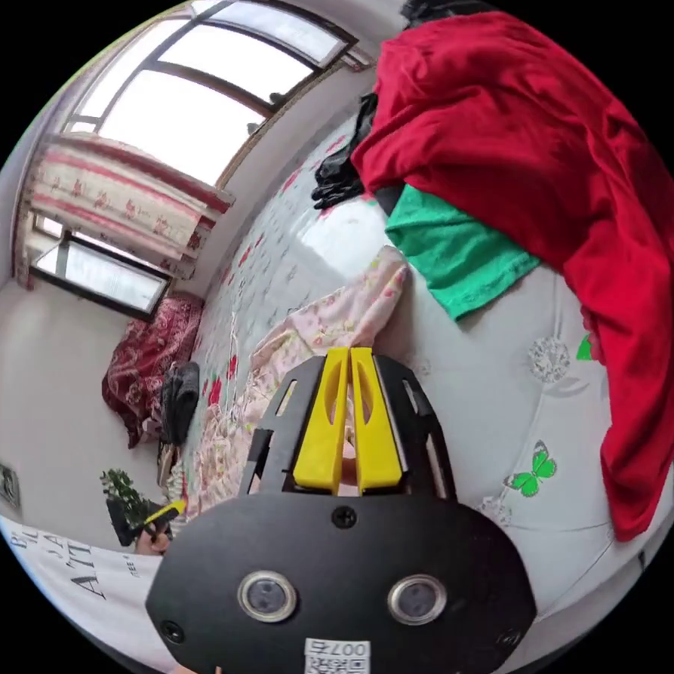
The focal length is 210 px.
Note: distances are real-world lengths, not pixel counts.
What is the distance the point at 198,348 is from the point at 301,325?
107.7 centimetres

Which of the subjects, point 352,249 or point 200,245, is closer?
point 352,249

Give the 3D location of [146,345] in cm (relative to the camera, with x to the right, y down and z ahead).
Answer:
(-128.7, 2.7, 109.1)

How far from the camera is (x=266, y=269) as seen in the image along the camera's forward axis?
58.1cm

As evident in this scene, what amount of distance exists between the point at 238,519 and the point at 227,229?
67.49 inches

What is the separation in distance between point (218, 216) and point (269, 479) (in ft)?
5.394

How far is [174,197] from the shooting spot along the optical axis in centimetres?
97.6

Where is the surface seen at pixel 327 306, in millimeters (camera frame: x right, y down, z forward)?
(-12, -40, 279)

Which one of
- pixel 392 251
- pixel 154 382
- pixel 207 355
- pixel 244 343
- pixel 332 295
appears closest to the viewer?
pixel 392 251

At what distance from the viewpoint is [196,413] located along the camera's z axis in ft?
2.203

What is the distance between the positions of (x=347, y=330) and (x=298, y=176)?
1036 millimetres

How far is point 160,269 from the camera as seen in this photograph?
1211 millimetres

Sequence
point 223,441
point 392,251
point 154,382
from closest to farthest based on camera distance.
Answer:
point 392,251, point 223,441, point 154,382

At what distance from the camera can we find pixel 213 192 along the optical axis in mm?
1063

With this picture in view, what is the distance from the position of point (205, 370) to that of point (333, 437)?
86.8 cm

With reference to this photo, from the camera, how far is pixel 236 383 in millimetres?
440

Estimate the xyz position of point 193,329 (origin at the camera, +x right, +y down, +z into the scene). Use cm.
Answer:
(-104.7, -7.3, 134.7)

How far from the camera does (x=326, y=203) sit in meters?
0.425

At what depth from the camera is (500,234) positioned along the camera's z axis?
0.438 feet

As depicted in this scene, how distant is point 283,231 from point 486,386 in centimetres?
67.5

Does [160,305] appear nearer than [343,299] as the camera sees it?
No

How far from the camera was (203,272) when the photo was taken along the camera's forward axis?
4.854ft
